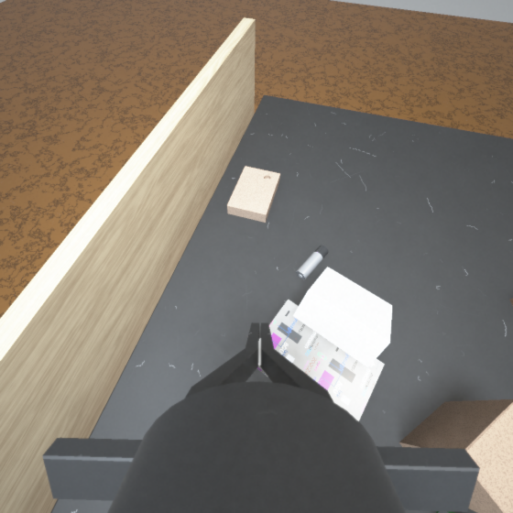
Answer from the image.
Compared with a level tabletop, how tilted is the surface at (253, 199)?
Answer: 0°.
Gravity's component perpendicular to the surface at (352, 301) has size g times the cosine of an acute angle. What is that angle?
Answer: 36°.
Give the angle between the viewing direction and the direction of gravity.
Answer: 30°.
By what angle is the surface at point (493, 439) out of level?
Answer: 0°.
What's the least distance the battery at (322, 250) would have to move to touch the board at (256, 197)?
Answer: 80 mm.
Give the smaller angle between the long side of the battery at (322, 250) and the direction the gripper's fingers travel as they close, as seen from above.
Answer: 50°.
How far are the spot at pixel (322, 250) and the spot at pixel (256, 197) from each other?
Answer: 118 mm.
